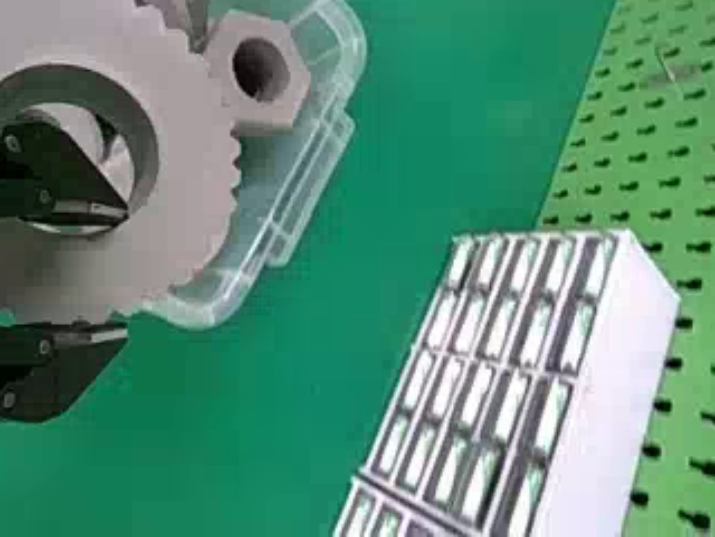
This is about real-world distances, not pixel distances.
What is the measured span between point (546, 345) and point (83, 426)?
1.433ft

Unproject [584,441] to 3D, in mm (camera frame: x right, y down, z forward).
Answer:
(208, 160, 456)

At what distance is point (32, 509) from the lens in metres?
0.367

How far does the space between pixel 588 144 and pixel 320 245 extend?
20.26 inches

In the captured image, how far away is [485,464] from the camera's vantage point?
460 mm

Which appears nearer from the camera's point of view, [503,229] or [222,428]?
[222,428]

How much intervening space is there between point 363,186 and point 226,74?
0.815ft

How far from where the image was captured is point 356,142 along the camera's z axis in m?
0.570

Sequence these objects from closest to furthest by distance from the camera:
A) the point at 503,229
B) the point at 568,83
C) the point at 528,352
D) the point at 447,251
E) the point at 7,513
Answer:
the point at 7,513 → the point at 528,352 → the point at 447,251 → the point at 503,229 → the point at 568,83

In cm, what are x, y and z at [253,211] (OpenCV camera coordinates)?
(-8.0, -4.4, 36.5)

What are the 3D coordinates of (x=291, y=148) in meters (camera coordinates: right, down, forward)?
(-0.052, -0.094, 0.376)

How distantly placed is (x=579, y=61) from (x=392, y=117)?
45.6 centimetres

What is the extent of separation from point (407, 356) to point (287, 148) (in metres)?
0.338

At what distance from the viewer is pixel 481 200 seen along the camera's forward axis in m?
0.707

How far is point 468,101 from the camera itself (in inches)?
27.02

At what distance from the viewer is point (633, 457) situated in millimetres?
518

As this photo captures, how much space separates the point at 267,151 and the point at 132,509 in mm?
341

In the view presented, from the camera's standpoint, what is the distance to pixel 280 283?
0.508 metres

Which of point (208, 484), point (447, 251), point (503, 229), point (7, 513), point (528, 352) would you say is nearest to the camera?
point (7, 513)

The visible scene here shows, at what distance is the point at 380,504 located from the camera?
52.4 cm

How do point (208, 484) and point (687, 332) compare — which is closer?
point (208, 484)

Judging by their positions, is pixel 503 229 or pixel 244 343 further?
pixel 503 229

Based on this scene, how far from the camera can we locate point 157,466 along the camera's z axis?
42.9 cm
